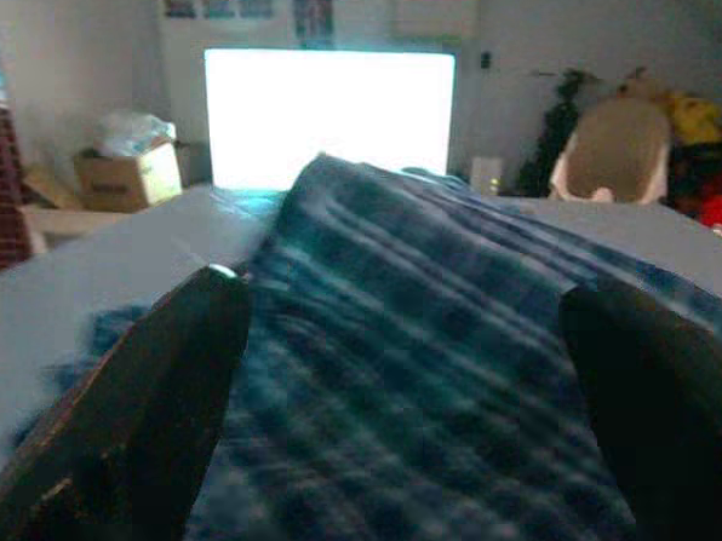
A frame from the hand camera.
Compared with the point at <666, 368>, the point at <435, 476> is farther from the lens by 8 cm.
The camera is separated from the point at <618, 454> by 8 cm.
The vector from the point at <435, 476> to the point at <710, 426> has a length of 10 cm.
